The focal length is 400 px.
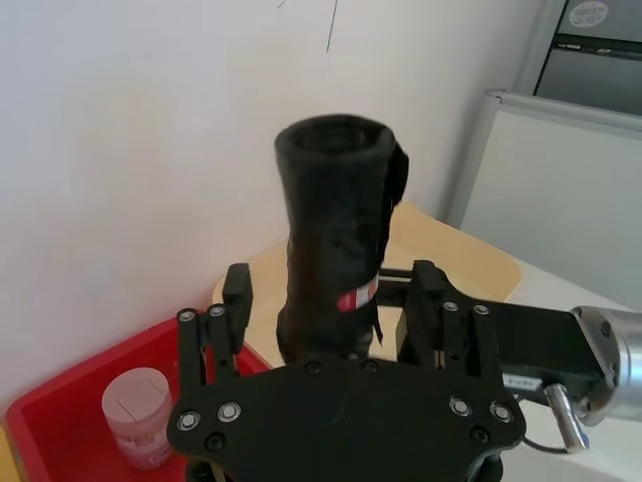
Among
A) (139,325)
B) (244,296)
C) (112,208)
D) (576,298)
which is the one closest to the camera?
(244,296)

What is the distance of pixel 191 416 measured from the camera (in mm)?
104

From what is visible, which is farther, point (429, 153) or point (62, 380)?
point (429, 153)

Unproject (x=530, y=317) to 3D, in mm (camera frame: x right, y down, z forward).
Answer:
(109, 39, 203)

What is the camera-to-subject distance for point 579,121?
2.478 ft

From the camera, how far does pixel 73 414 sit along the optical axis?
1.141ft

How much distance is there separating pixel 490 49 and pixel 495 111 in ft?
0.417

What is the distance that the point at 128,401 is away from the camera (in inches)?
12.21

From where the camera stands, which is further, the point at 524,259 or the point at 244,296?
the point at 524,259

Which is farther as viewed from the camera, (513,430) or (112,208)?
(112,208)

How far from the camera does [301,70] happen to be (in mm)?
411

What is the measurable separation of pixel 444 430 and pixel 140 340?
351 millimetres

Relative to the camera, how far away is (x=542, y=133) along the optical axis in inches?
31.45

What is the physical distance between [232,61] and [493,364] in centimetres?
31.9

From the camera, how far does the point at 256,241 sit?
0.485m

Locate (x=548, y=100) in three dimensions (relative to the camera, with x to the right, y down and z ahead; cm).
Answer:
(45.5, -28.1, 78.0)

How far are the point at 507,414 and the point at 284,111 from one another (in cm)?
37.8

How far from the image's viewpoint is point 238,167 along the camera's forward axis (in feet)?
1.335

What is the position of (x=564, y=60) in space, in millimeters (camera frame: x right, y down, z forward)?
(592, -438, 946)

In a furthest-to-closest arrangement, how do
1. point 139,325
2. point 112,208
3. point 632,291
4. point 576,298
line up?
point 632,291, point 576,298, point 139,325, point 112,208

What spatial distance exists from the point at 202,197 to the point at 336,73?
212mm

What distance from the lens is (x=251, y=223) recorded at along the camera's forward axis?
1.521 feet

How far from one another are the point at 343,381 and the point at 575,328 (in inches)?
6.04
